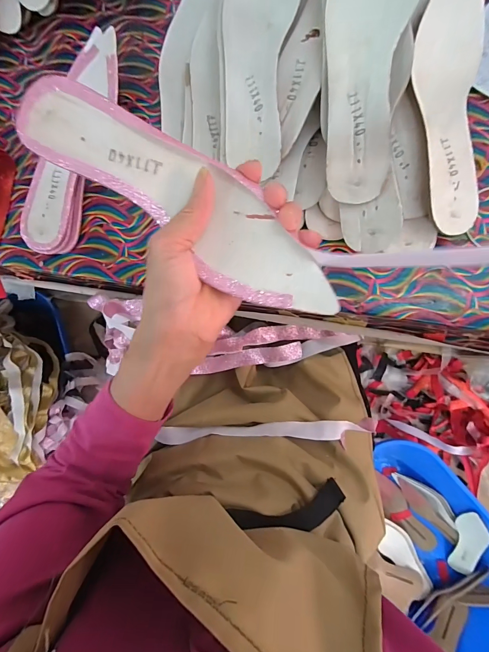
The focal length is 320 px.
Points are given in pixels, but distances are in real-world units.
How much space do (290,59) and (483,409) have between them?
104.5cm

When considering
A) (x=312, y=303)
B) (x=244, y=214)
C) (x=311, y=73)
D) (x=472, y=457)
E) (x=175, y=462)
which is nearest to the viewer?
(x=312, y=303)

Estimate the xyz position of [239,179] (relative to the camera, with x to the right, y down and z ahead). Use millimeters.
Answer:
(-3, -106, 232)

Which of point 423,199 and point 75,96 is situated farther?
point 423,199

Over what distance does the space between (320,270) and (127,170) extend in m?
0.16

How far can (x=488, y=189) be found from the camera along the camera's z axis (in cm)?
35.0

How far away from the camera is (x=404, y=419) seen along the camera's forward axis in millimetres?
961

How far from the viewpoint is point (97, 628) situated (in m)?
0.18

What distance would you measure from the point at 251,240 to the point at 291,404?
253mm

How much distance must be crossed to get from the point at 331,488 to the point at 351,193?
32.2 cm

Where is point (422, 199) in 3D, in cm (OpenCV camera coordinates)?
(18.3, -13.1, 33.2)

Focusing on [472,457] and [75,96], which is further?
[472,457]

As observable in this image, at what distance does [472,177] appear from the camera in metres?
0.33

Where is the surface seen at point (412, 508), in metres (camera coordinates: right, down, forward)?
(0.501, 0.544, 0.961)

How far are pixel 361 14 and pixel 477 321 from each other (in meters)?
0.31

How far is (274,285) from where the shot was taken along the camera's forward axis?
0.726 ft

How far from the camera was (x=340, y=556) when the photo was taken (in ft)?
0.85

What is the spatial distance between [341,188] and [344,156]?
0.095 feet

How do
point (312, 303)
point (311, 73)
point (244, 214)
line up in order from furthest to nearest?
1. point (311, 73)
2. point (244, 214)
3. point (312, 303)

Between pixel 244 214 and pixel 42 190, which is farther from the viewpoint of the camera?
pixel 42 190

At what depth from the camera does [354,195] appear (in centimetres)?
32.4

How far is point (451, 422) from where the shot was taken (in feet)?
3.08

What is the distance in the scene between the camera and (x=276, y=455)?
373mm
